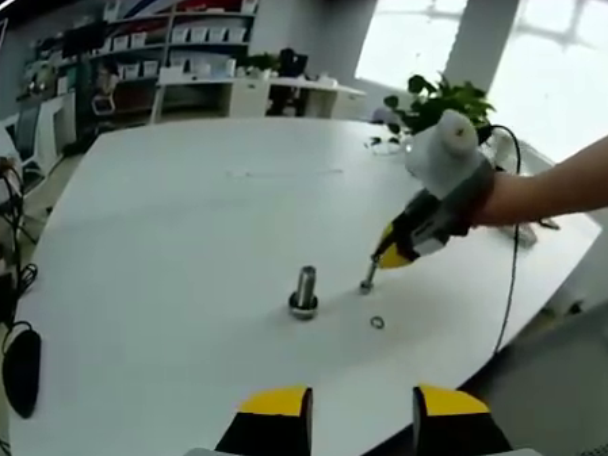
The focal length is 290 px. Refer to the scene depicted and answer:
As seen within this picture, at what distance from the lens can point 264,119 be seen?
1.165m

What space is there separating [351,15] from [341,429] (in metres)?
5.513

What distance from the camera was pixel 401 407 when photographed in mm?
244

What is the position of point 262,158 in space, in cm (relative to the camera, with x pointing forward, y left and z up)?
(76.0, 11.7, 18.7)

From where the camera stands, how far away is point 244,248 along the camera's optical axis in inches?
17.25

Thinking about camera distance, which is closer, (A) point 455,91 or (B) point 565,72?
(A) point 455,91

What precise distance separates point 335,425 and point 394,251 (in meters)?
0.206

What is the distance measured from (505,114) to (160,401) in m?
3.559

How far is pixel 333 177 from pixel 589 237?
123.7cm

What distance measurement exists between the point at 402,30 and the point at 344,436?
470.4 centimetres

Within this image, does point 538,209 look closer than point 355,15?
Yes

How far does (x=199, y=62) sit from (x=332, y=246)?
514.2 centimetres

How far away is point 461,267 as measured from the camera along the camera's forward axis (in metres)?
0.470

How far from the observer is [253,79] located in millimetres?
2750

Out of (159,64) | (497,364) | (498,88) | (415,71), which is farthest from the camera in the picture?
(159,64)

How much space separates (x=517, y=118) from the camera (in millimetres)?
2333

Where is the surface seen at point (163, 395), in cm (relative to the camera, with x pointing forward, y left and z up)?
(22.9, 15.2, -15.9)

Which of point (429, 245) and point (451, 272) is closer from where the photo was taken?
point (429, 245)

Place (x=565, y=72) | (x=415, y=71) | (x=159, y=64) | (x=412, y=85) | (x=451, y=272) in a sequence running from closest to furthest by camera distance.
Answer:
(x=451, y=272), (x=412, y=85), (x=565, y=72), (x=415, y=71), (x=159, y=64)

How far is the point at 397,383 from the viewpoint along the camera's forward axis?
27.0 cm

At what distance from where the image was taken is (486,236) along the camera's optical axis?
59.9 centimetres

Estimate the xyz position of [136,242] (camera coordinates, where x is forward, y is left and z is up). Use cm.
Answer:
(41.4, 27.9, -1.5)

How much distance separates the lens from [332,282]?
1.307 ft
